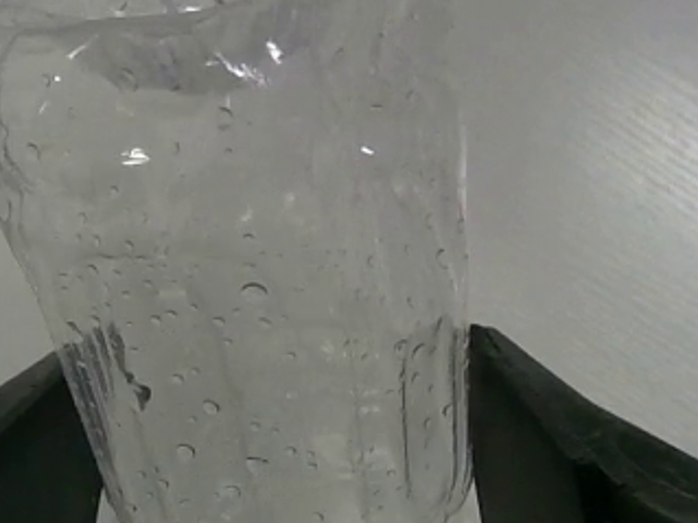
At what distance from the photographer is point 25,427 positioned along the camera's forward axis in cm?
10.3

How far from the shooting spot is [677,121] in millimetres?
301

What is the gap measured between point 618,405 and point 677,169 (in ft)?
0.276

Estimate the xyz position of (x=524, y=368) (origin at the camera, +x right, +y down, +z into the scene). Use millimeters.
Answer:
(24, 15, 121)

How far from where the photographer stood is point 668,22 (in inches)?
11.86

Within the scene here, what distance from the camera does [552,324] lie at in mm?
305

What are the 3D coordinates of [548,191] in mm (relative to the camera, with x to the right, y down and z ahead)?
(70, -25, 307)

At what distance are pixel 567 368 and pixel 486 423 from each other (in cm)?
17.7

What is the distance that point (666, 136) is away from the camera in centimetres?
30.1

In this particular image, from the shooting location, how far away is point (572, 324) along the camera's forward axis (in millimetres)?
304

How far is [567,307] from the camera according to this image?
305 millimetres

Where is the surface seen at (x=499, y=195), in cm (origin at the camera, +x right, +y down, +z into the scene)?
(5.3, -2.3, 30.9)

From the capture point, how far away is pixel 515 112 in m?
0.309

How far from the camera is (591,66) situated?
0.305 meters
